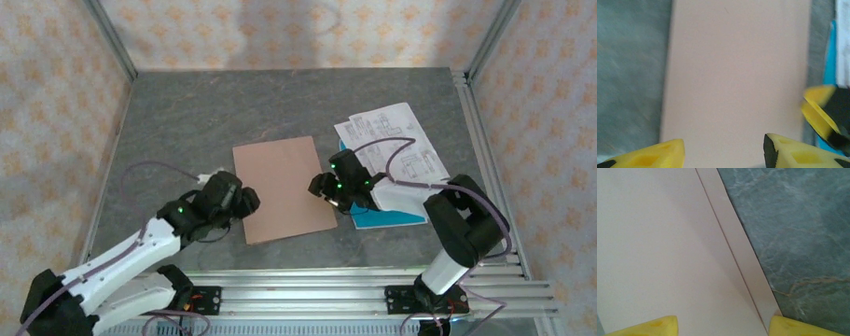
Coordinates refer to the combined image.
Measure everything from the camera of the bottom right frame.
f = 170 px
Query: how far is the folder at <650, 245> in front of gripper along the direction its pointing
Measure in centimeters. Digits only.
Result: 6
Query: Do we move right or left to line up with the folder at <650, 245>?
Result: left
